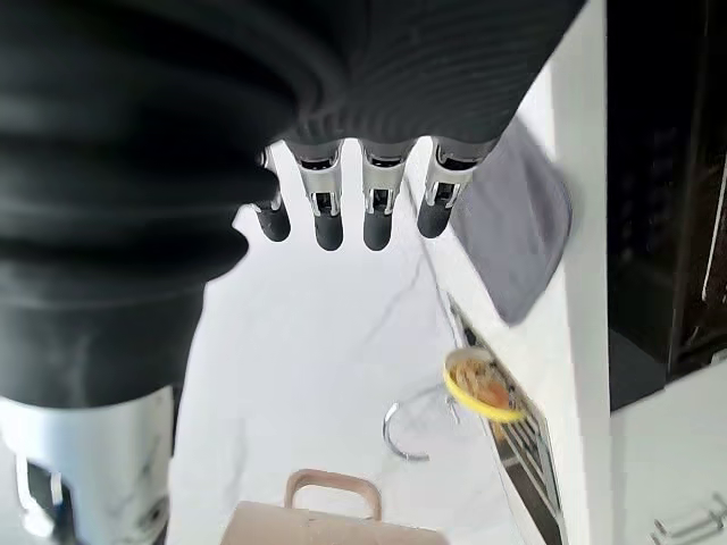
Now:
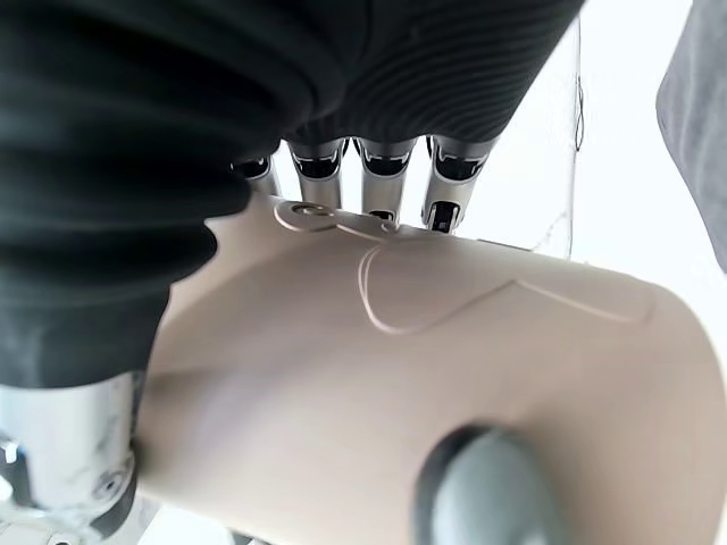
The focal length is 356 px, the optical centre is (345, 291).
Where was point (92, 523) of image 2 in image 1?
out of view
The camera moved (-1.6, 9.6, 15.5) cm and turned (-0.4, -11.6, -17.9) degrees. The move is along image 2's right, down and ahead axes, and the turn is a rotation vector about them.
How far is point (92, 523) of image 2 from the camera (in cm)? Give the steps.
Match in image 1: out of view, so can't triangulate
Depth ≈ 8.4 cm
